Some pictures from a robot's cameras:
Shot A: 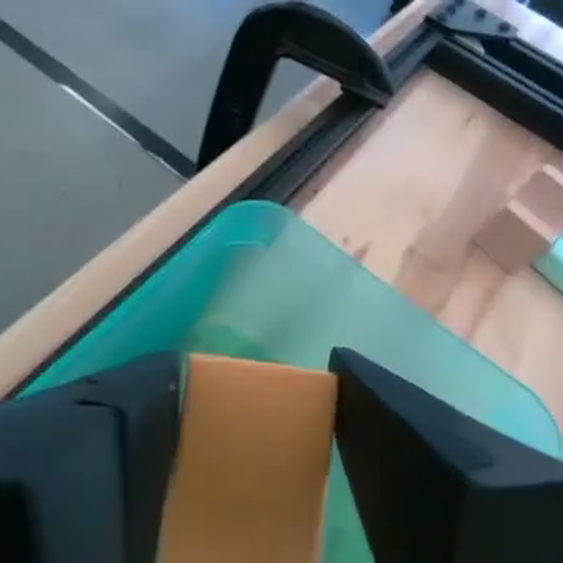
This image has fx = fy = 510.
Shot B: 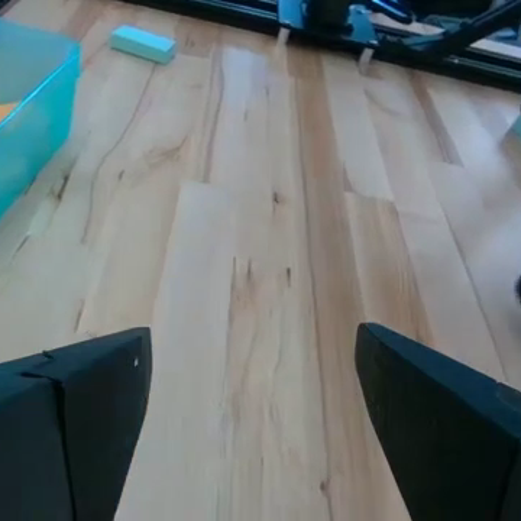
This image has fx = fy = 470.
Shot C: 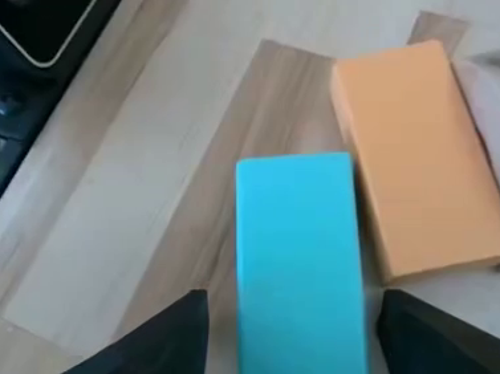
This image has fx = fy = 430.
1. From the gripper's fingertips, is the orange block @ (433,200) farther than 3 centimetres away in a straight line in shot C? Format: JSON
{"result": true}
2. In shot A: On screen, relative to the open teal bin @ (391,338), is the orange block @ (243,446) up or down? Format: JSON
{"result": "down"}
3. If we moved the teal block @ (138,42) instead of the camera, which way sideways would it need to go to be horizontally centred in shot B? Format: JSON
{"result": "right"}
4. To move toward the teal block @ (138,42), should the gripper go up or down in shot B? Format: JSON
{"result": "up"}
